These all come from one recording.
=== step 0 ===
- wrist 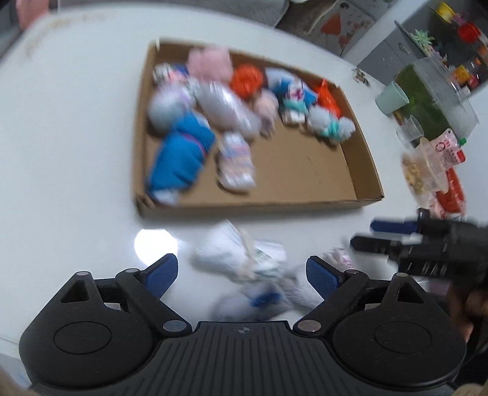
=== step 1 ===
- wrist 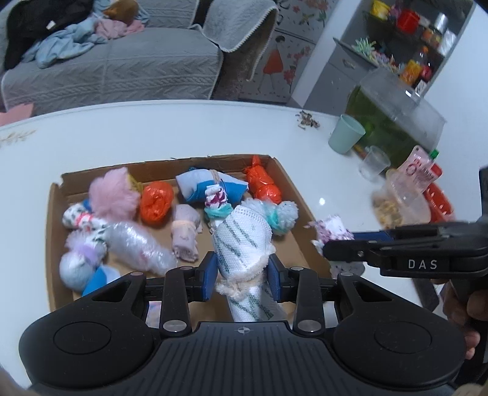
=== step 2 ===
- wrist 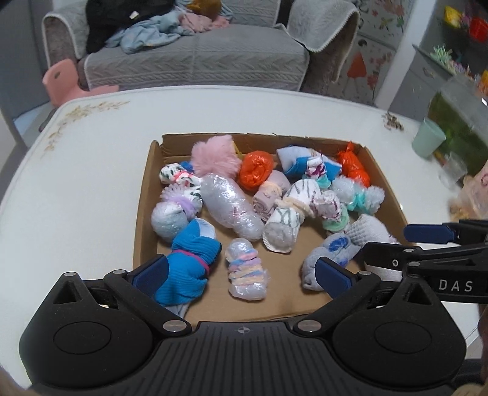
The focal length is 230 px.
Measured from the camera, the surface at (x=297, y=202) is 24 cm away.
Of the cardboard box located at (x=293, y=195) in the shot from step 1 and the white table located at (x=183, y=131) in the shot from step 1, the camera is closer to the cardboard box.
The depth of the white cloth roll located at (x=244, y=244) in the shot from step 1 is 13 cm.
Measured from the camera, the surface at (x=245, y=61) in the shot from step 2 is 76 cm away.
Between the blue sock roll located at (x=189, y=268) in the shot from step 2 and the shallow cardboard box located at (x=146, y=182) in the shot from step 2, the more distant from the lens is the shallow cardboard box.
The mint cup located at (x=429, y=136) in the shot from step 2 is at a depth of 33 cm.
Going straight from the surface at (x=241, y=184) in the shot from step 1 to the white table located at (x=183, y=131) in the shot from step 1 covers 15 cm.
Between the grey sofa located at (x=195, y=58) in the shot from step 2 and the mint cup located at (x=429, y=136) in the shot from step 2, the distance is 84 cm.
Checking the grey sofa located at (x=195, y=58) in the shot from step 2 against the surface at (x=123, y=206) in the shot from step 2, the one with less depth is the surface at (x=123, y=206) in the shot from step 2.
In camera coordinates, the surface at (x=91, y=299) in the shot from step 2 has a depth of 7 cm.
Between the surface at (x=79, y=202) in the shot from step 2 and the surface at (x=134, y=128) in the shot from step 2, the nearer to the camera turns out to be the surface at (x=79, y=202) in the shot from step 2.
